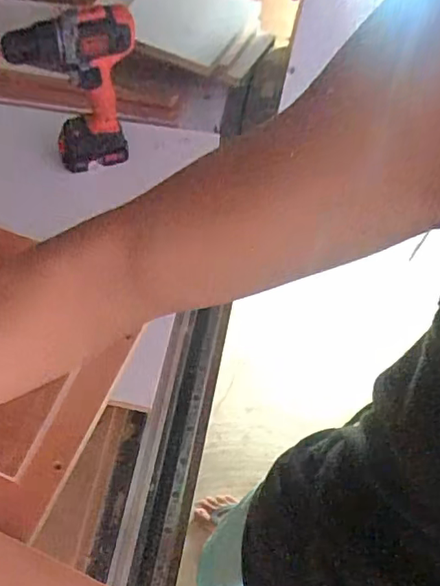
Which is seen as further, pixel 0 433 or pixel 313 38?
pixel 313 38

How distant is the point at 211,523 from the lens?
126.0cm

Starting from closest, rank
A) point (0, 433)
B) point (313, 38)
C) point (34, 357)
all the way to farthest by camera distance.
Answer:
point (34, 357) → point (0, 433) → point (313, 38)

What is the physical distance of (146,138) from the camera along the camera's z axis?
102.1 centimetres

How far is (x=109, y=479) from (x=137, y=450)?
0.06 m

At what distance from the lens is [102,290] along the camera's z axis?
1.126ft

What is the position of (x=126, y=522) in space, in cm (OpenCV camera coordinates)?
(-13.5, 33.9, 69.9)

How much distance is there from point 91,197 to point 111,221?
0.77 m

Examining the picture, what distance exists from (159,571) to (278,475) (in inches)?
13.87

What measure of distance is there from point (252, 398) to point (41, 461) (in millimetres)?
1037

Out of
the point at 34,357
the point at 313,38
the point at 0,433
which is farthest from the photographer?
the point at 313,38

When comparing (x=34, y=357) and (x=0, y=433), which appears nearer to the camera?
(x=34, y=357)

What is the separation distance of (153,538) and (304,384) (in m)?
0.84

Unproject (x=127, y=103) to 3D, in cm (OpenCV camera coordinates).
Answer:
(-20.2, -36.2, 117.9)

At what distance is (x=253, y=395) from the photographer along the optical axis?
148.3cm

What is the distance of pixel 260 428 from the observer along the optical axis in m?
1.47

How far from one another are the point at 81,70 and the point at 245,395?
91.1 centimetres

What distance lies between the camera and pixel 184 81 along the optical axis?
1.22 m

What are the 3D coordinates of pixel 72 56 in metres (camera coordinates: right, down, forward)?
(-0.227, -0.330, 0.855)

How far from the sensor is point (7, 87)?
1.23 meters

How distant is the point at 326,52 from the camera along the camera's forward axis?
1156 millimetres

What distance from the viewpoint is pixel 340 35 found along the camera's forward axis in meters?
1.17
